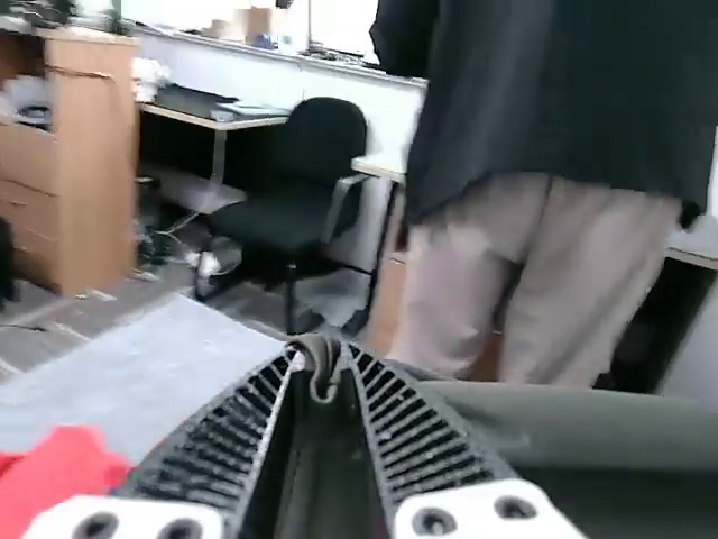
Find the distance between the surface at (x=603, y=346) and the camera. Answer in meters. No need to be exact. 0.7 metres.
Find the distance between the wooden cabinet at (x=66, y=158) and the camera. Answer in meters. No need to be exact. 1.6 metres.
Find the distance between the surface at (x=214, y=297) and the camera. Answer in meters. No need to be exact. 1.8 metres.
